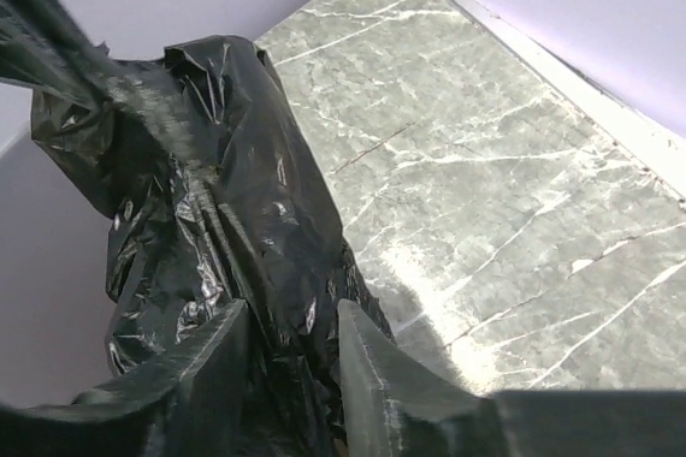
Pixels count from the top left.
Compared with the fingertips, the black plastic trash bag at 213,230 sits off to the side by 3 centimetres left.
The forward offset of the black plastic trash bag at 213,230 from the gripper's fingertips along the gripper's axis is 3 centimetres.
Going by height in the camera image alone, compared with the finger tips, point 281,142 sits higher.
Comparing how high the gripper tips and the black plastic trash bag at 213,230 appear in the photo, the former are lower.
